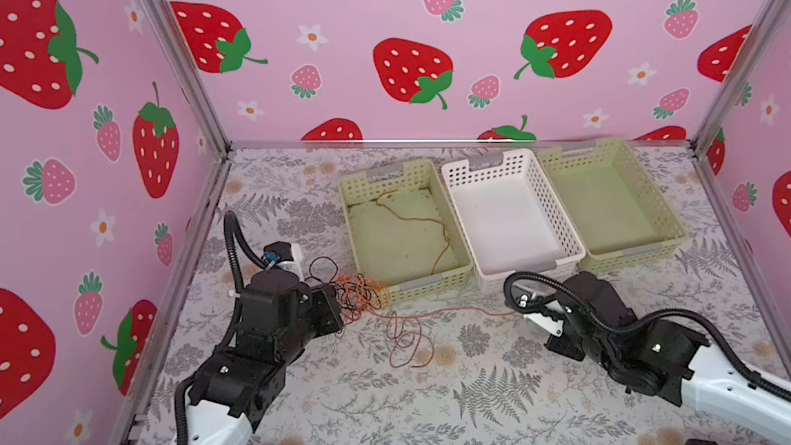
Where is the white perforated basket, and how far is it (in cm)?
(509, 223), 108.1 cm
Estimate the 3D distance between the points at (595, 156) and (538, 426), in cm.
60.6
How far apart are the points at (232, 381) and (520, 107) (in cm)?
87.1
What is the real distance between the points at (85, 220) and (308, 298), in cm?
41.7
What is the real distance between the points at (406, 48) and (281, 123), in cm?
37.4
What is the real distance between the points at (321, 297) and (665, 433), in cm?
60.0
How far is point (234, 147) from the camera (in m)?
1.251
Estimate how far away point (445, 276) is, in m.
0.930
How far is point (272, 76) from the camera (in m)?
1.121
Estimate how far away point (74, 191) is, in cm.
76.8
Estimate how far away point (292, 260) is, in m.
0.718
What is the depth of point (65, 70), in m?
0.747
